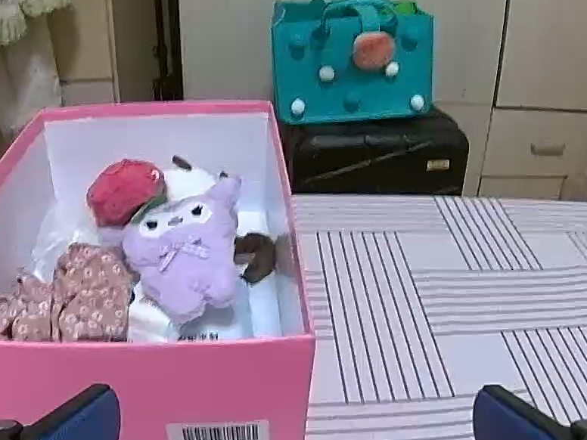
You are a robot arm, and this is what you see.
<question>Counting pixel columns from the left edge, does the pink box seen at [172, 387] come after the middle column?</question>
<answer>no</answer>
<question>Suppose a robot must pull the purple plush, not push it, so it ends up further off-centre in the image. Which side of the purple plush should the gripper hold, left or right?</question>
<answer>left</answer>
